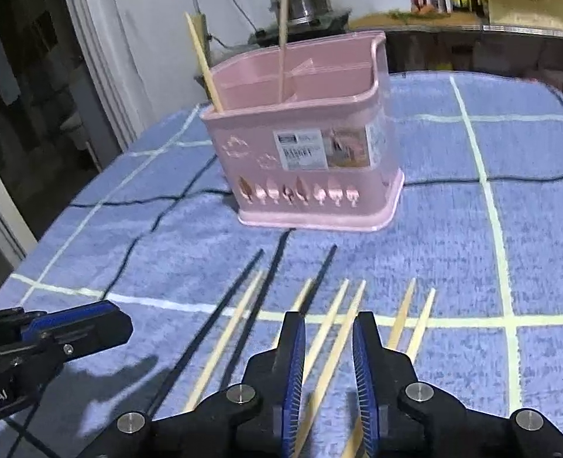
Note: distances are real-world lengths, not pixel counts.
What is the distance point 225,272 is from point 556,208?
0.28 m

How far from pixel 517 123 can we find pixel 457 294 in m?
0.29

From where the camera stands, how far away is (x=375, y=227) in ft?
0.92

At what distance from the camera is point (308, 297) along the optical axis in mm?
245

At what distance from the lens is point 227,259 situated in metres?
0.30

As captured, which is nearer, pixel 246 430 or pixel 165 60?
pixel 246 430

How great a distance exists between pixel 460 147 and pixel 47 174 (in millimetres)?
3804

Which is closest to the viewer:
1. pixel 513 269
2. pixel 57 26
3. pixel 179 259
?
pixel 513 269

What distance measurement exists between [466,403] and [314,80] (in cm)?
24.9

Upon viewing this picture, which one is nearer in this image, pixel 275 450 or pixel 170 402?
pixel 275 450

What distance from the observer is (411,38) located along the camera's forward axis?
4.042 ft

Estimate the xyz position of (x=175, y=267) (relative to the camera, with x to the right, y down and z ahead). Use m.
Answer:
(-0.095, 0.034, 0.313)

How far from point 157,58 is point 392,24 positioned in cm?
85.3

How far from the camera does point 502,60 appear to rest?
1.13m

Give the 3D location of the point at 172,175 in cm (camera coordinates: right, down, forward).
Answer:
(-15.2, -7.4, 48.2)

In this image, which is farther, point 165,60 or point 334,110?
point 165,60

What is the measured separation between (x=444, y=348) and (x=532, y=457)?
0.14 meters

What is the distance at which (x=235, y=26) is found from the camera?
1526mm

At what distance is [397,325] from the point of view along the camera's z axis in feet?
0.67

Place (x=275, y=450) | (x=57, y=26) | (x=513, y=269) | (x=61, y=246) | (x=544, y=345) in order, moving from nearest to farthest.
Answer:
1. (x=275, y=450)
2. (x=544, y=345)
3. (x=513, y=269)
4. (x=61, y=246)
5. (x=57, y=26)

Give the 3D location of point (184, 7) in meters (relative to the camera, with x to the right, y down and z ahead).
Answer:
(-0.424, -0.894, 1.234)

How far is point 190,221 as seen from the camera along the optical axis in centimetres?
36.7

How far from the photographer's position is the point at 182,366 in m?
0.23
